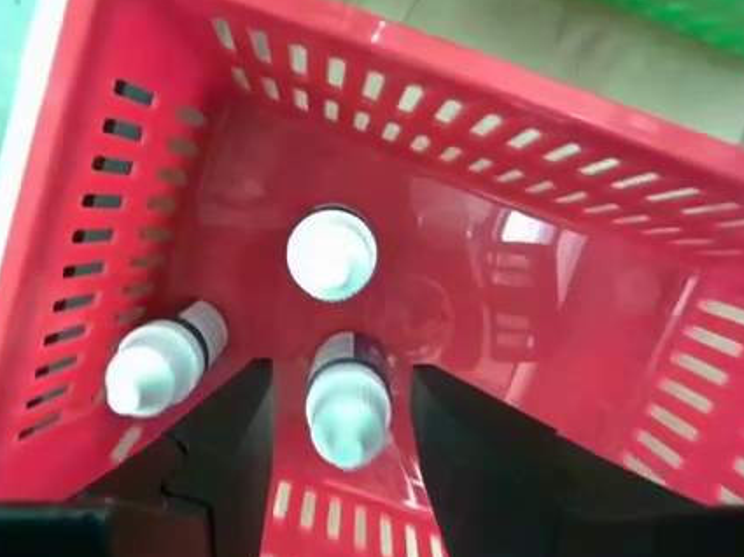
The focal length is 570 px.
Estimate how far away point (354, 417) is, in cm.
11.0
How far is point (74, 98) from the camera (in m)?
0.091
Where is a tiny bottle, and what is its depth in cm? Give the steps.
Location: (331, 244)
Opposite edges: (299, 285), (364, 221)
Size in the image = sqrt((364 - 299)**2 + (285 - 221)**2) = 91 px
True size ~ 1.8 cm
Depth = focal length * true size / size in the image = 570 * 1.8 / 91 = 11.3 cm
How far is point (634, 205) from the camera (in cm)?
11.4
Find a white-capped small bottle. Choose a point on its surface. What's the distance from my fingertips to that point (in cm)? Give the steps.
Where the fingertips would meet: at (344, 385), depth ~ 11.0 cm
White-capped small bottle: at (168, 351), depth ~ 11.6 cm
Ahead = object depth - fingertip depth = 11.6 - 11.0 = 0.6 cm
Right of the fingertips ~ -3.5 cm
Down from the fingertips ~ -0.6 cm
Straight-line distance = sqrt(ahead**2 + right**2 + down**2) = sqrt(0.6**2 + (-3.5)**2 + (-0.6)**2) = 3.6 cm
